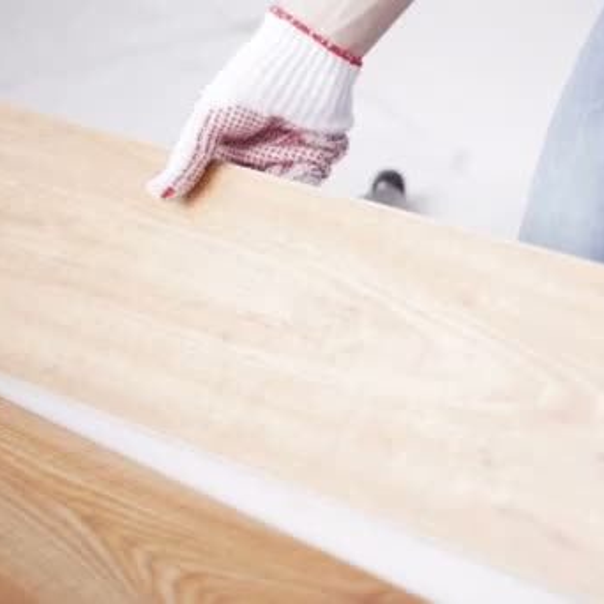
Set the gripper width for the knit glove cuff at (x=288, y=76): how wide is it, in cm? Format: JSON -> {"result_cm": 9.0}
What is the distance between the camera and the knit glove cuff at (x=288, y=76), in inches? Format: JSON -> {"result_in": 32.0}
